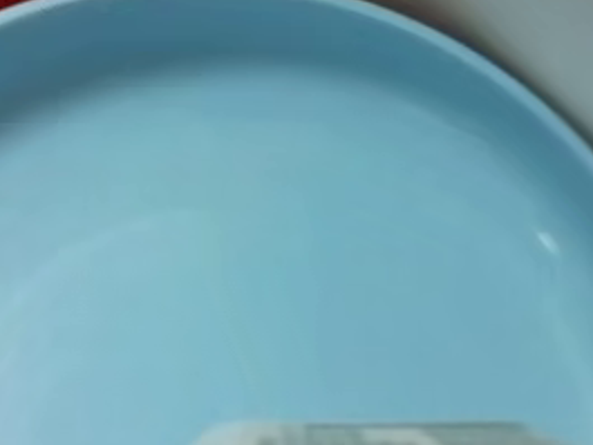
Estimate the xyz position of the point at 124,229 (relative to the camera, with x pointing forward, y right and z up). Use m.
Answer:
(0.311, -0.039, -0.002)

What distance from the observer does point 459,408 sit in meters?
0.310

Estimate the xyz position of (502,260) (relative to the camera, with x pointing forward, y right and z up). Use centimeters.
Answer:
(31.8, 4.8, -0.9)

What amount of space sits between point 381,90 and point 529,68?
1.37 inches

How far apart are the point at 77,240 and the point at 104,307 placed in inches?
0.65

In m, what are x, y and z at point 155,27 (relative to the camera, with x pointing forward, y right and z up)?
(0.308, -0.032, 0.044)

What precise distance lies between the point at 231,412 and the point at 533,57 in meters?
0.105

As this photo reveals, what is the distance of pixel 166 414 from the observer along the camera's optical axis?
11.88 inches

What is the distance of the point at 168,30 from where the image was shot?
0.309 m

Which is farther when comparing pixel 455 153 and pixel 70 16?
pixel 455 153

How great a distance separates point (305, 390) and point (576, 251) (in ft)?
0.230

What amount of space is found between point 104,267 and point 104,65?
0.045 metres

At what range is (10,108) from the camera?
304 millimetres

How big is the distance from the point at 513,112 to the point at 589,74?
21 millimetres

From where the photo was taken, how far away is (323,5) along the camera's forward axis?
1.008 feet

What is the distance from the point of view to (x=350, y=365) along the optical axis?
310 millimetres

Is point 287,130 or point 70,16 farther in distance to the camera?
point 287,130

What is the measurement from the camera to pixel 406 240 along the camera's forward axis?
1.047ft

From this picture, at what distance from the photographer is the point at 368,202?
0.320m

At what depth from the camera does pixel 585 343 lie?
312 millimetres
